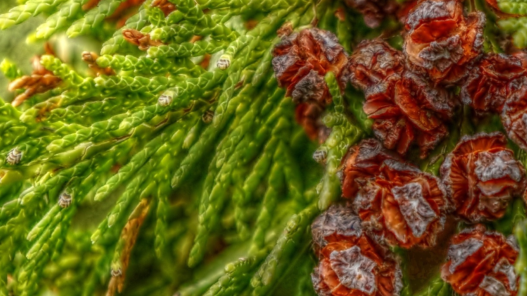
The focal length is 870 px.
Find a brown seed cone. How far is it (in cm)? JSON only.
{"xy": [392, 195], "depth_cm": 9.1}
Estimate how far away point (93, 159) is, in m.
0.10
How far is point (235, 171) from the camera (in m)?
0.10
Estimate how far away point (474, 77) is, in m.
0.09
